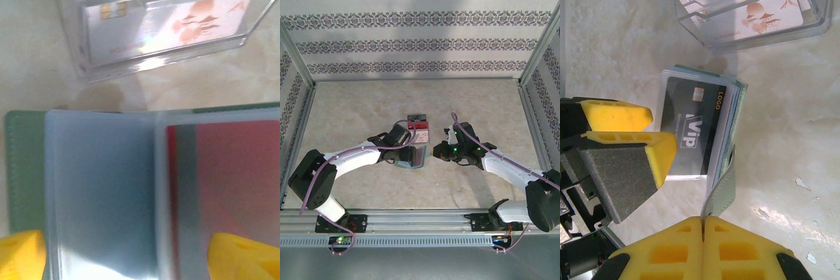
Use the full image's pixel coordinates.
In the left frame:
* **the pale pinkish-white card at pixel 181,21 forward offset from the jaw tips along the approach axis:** 7.1cm.
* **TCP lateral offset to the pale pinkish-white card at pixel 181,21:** 2.7cm to the right.
